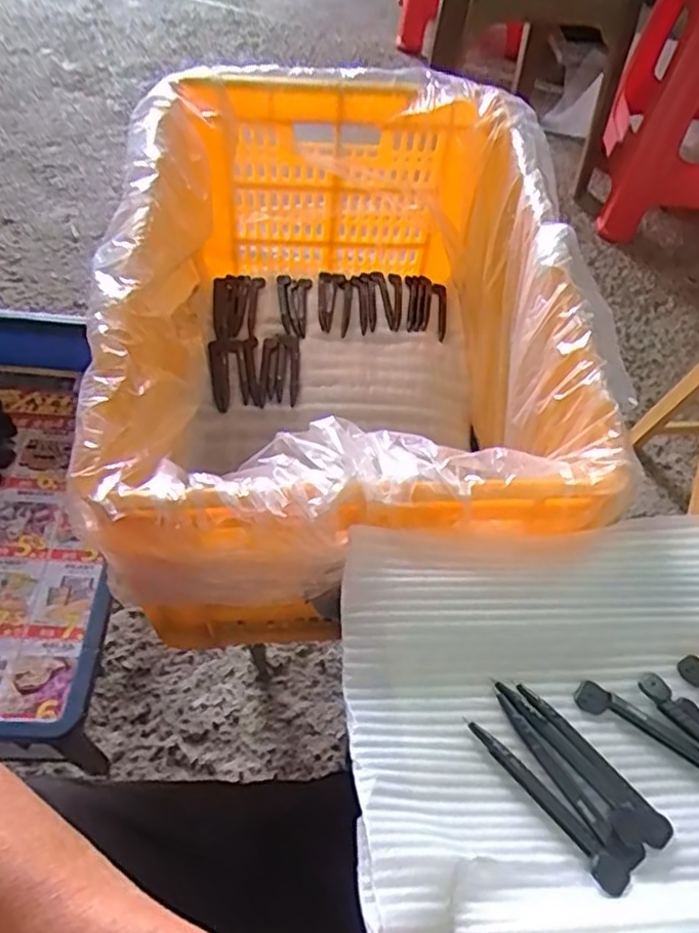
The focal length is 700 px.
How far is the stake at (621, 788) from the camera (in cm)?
36.7
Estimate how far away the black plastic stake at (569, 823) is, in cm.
35.4
